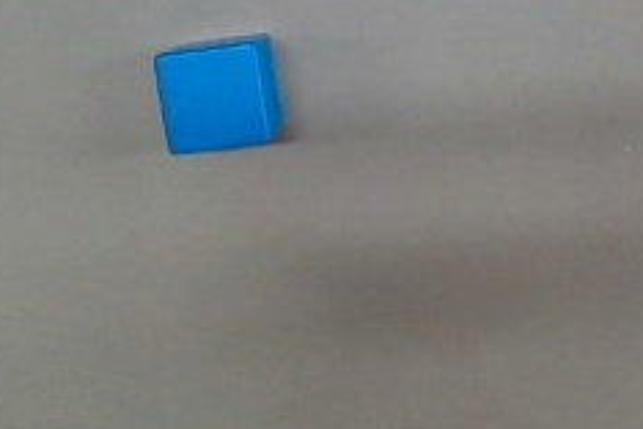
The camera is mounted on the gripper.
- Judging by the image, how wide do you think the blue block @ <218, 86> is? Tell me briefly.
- Best guess: 5.5 cm.
